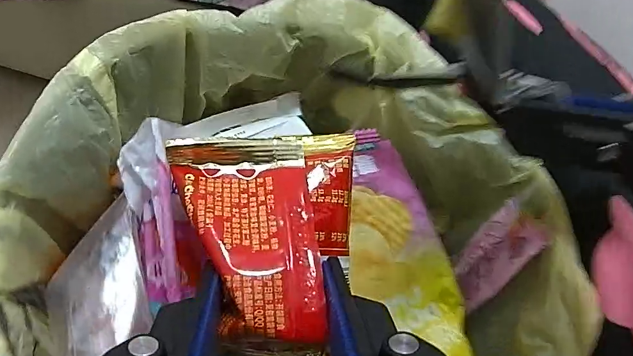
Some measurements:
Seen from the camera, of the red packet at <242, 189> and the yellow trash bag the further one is the yellow trash bag.
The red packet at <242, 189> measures 1.3 in across.
